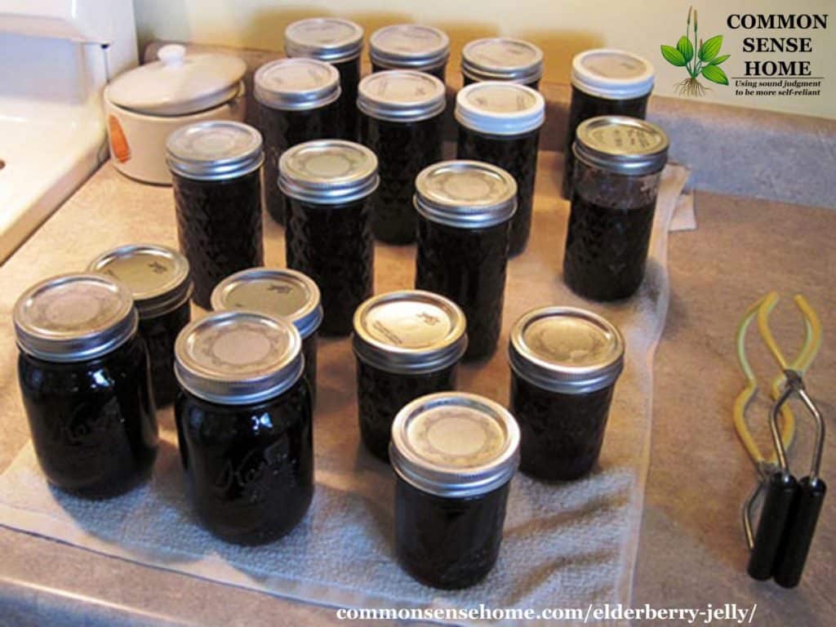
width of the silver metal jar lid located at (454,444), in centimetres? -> About 7.0 cm, judging by the image.
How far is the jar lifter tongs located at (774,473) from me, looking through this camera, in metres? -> Its depth is about 0.945 m.
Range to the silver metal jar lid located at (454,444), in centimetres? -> About 90.7 cm.
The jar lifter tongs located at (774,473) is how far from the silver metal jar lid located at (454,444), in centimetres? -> Roughly 19.2 cm in a straight line.
